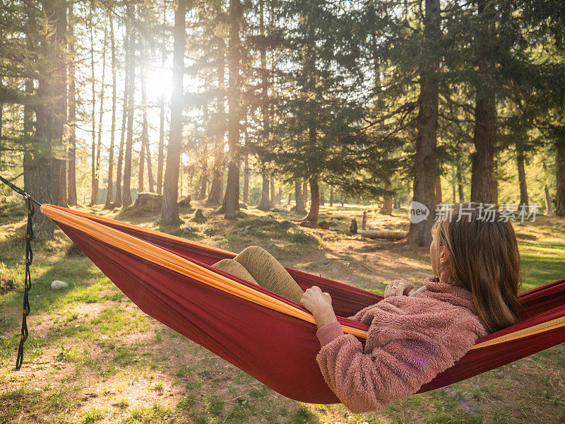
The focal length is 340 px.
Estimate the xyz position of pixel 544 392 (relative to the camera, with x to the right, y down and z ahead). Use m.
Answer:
(1.63, 1.12, 2.13)

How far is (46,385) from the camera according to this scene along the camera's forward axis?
2.03 m

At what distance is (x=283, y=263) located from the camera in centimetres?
587

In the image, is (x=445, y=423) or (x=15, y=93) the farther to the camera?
(x=15, y=93)

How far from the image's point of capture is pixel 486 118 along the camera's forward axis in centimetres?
672

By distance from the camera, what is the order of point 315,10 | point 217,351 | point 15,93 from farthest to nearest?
point 315,10, point 15,93, point 217,351

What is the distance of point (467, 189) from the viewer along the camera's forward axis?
23406mm

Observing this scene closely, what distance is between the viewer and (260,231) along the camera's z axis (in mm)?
7789

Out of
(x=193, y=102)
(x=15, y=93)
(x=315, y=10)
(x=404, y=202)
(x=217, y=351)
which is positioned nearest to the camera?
(x=217, y=351)

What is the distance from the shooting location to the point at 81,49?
750 cm

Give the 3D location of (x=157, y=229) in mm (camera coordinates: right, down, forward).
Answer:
(-2961, 409, 8102)

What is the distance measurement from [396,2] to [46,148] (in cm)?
631

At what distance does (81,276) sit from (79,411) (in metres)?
3.05

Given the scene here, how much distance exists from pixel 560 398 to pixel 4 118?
30.3 feet

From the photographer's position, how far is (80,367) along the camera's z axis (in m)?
2.26

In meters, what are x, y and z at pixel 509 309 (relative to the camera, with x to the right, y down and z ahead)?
(0.75, 0.32, 1.13)

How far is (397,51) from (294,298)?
5.40 meters

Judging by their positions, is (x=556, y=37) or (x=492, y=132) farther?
(x=492, y=132)

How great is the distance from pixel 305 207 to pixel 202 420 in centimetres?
1631

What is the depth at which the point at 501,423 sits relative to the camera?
1833 mm

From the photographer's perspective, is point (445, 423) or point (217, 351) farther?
point (445, 423)

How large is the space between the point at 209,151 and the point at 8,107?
17.7 ft

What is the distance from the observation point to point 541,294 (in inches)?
56.9
